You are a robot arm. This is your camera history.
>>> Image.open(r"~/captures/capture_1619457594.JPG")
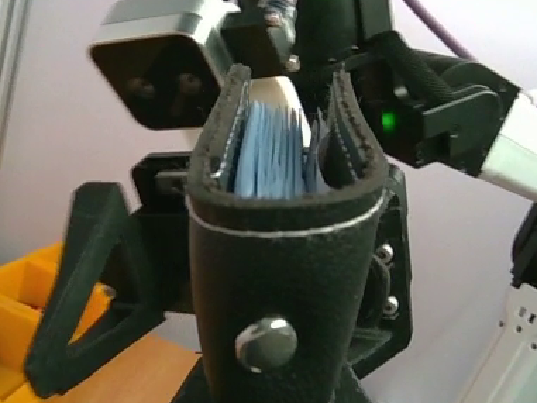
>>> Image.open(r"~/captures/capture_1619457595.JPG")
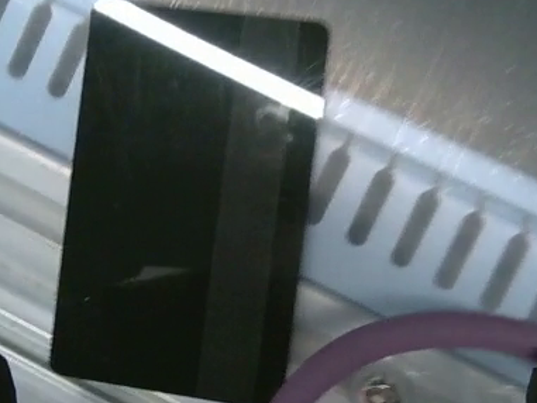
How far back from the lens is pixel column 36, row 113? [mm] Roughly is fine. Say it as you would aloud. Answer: one hundred twenty-eight millimetres
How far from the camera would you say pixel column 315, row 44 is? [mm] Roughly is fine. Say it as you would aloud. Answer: one hundred twenty millimetres
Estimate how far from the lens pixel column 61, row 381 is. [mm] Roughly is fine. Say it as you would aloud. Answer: one hundred thirty-three millimetres
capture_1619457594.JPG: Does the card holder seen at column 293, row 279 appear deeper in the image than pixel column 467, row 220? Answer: no
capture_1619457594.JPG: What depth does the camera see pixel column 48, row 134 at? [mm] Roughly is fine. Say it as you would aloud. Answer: eight hundred eighty-nine millimetres
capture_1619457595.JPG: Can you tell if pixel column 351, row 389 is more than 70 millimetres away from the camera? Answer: yes
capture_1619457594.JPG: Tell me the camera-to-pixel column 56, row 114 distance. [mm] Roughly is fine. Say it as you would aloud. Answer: eight hundred seventy-eight millimetres
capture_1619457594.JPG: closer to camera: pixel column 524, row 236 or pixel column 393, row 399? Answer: pixel column 524, row 236
